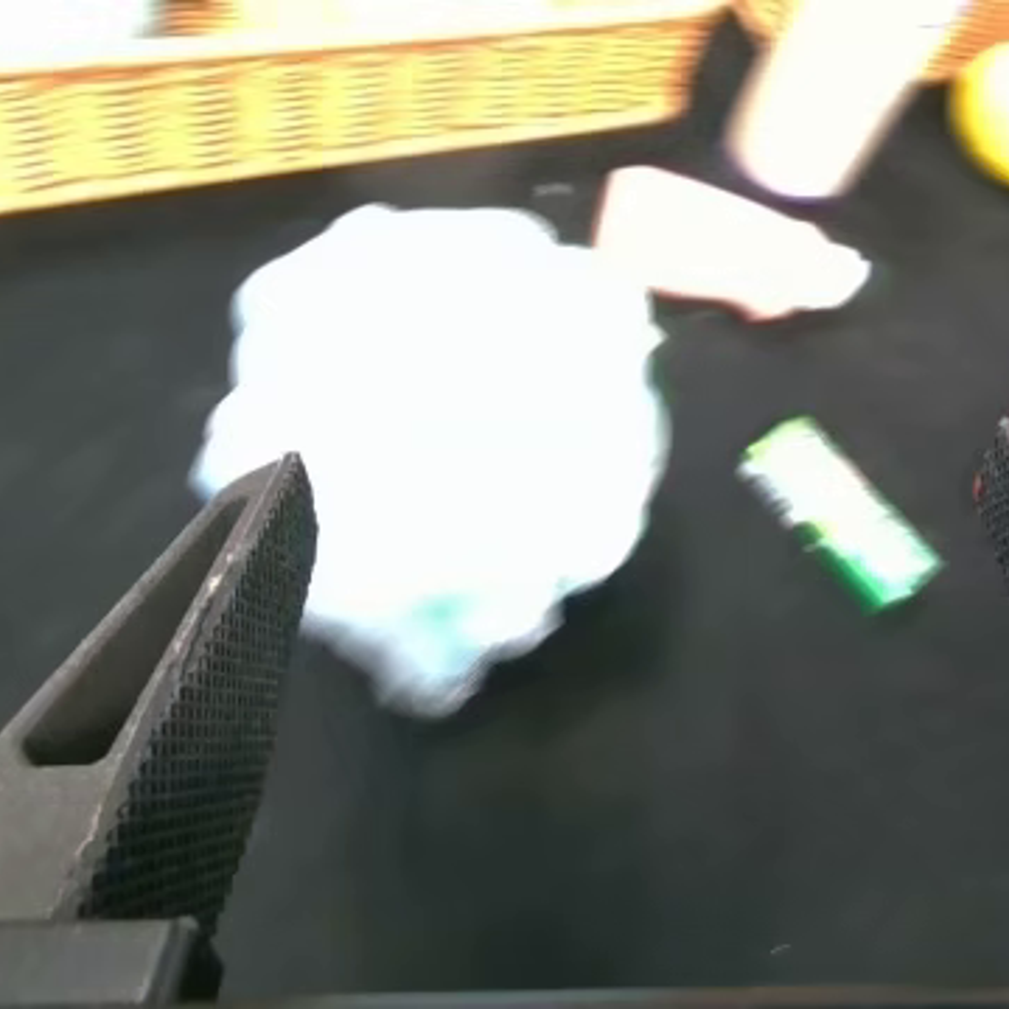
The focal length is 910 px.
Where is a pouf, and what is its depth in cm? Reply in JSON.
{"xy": [452, 421], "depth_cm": 24.4}
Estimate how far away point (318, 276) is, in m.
0.264
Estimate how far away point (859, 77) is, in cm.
38.3
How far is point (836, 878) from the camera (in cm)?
30.3
